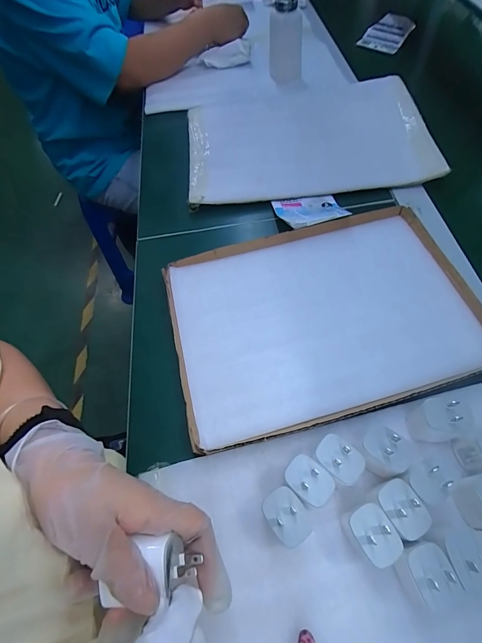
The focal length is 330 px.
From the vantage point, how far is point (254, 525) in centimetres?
29.6

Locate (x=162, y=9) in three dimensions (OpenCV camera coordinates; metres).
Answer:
(-0.198, -0.800, 0.868)

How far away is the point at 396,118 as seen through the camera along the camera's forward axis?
558 mm

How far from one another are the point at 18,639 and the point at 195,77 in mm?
891

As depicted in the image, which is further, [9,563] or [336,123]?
[336,123]

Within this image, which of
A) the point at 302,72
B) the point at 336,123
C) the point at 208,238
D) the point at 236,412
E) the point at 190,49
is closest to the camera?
the point at 236,412

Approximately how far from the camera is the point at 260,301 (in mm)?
413

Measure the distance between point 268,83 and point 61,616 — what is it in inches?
33.66

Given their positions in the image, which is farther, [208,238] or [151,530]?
[208,238]

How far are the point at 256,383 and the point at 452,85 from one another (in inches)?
55.01

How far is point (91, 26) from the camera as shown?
63.7cm

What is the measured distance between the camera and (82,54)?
0.657 metres

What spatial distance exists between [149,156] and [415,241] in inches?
19.33

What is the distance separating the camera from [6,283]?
1445mm

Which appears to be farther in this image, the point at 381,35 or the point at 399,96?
the point at 381,35

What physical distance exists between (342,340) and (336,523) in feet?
0.620

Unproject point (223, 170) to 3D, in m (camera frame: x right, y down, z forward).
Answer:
(-0.026, -0.248, 0.549)

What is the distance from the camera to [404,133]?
549 mm

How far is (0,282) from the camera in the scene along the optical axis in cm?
143.9

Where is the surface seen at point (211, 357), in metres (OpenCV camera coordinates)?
(-0.032, 0.042, 0.381)

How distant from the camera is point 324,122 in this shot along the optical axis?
579 mm

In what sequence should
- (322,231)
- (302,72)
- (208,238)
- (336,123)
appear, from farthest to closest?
(302,72), (336,123), (208,238), (322,231)

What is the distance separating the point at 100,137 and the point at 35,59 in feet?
0.564
